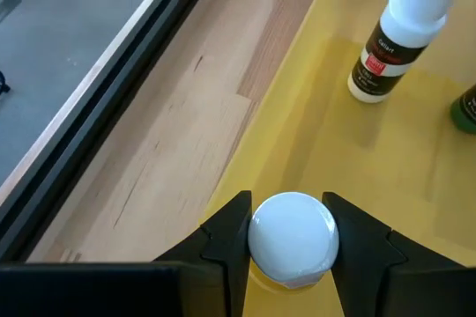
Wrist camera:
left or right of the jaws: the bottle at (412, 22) right
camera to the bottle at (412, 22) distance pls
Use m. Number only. 0.153
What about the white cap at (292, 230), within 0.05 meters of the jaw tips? Yes.
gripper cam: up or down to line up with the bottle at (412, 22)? up
